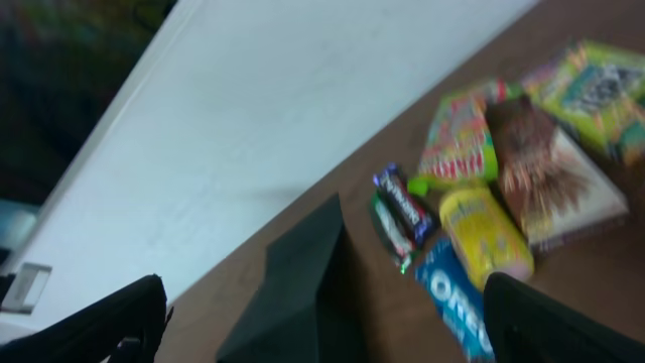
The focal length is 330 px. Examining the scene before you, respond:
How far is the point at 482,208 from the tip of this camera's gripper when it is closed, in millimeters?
264

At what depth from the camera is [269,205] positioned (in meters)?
0.74

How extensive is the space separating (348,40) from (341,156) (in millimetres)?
227

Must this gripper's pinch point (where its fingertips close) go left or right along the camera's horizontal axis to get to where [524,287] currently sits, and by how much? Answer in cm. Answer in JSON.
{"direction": "right", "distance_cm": 5.2}

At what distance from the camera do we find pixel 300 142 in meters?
0.64

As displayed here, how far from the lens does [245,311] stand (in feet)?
1.70

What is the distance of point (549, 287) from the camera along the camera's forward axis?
28.1 cm

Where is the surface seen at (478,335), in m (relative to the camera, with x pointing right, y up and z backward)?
(0.129, -0.126, -0.264)

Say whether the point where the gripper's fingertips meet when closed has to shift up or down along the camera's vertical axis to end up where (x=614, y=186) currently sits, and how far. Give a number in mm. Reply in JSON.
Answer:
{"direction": "up", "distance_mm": 30}

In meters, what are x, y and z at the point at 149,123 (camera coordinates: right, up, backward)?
(-0.315, 0.105, -0.603)

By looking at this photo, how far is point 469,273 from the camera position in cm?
29.7

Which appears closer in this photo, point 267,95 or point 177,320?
point 267,95

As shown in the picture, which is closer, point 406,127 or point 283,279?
point 283,279

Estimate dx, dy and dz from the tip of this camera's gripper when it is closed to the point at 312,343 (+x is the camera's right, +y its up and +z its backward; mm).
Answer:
(-7, -132, -239)

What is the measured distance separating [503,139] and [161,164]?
0.60m

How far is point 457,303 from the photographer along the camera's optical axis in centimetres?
29.1

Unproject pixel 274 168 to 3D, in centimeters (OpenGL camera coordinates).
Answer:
(-9.3, 2.3, -67.9)

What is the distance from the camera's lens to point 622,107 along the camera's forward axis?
28.9cm

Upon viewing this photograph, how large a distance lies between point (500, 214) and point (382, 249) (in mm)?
173

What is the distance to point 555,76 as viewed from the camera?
0.35m

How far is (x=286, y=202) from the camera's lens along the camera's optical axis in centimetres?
73.5

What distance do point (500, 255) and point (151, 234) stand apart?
0.75 meters

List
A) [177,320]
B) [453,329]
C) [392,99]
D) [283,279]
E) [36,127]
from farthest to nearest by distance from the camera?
[36,127], [177,320], [392,99], [283,279], [453,329]

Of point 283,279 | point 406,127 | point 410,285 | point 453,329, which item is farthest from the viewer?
point 406,127

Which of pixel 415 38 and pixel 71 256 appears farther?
pixel 71 256

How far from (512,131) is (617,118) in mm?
88

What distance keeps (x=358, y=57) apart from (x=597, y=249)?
418 millimetres
